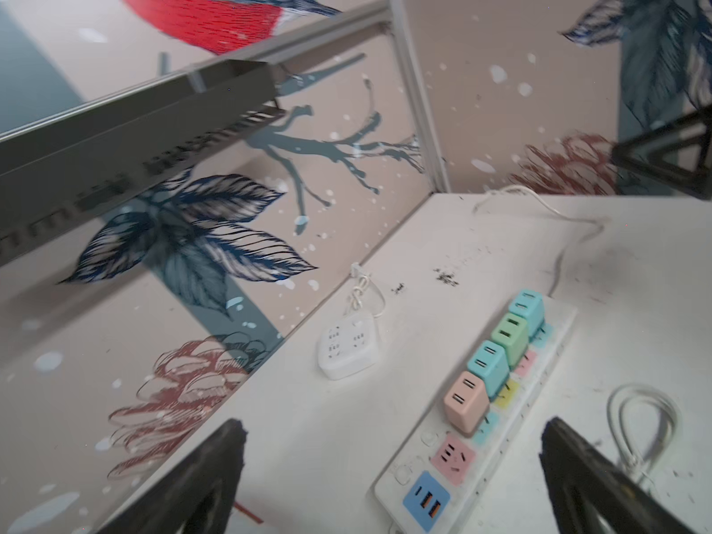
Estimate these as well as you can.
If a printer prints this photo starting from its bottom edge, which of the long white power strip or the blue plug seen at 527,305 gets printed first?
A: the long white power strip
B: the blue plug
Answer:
A
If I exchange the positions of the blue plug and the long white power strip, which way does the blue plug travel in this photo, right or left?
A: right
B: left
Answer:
B
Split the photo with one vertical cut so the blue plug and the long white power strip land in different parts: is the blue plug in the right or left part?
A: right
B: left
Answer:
A
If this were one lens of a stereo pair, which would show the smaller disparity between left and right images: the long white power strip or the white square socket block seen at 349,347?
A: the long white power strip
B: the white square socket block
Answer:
B
